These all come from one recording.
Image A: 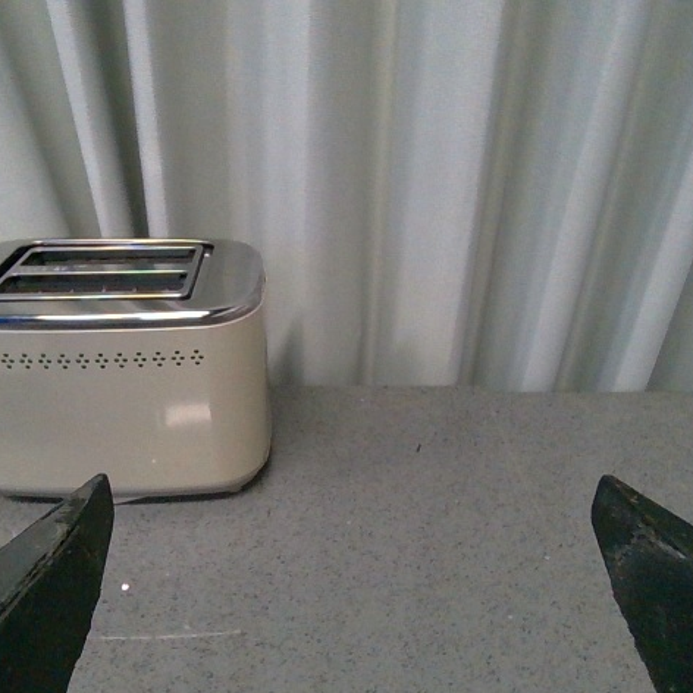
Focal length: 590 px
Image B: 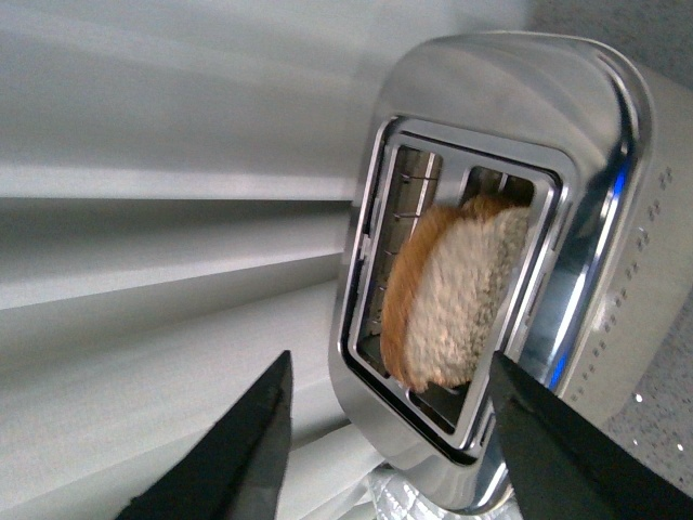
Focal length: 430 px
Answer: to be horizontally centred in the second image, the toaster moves left.
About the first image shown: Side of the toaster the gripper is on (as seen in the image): right
